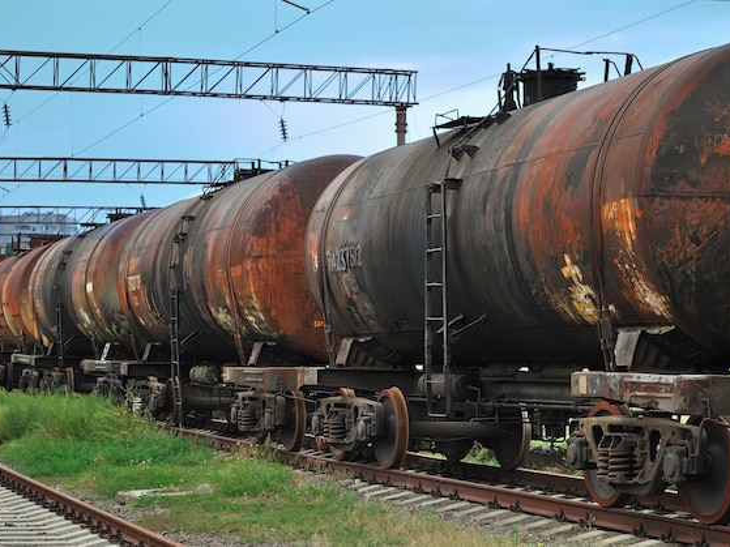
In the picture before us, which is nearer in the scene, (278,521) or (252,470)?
(278,521)

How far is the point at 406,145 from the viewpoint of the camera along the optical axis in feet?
44.6

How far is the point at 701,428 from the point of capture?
8125mm

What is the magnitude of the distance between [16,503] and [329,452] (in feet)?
15.1

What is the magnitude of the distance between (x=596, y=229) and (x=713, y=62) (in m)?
1.54

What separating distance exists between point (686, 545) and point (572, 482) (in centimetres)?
275

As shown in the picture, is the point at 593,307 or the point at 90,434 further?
the point at 90,434

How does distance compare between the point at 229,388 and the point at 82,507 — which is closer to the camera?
the point at 82,507

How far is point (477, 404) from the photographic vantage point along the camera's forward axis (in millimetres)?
11711

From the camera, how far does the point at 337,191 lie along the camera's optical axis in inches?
548

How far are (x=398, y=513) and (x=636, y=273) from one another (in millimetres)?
3494

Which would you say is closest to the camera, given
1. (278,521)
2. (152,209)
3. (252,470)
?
(278,521)

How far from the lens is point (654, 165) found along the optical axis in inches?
328

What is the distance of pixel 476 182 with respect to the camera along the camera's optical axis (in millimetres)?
10843

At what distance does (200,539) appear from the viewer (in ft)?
31.6

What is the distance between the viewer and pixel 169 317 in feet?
61.5

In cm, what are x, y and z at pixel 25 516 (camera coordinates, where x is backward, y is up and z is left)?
(-1136, -247, 345)

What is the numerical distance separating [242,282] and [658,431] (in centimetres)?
771

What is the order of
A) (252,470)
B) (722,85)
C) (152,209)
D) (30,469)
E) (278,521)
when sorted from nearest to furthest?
(722,85)
(278,521)
(252,470)
(30,469)
(152,209)

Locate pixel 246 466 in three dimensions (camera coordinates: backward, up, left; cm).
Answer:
(-1330, -230, 141)

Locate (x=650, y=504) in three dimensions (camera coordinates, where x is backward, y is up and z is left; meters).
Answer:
(-10.13, -2.09, -2.59)

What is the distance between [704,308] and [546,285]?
5.60 feet

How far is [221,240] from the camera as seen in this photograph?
1616 cm
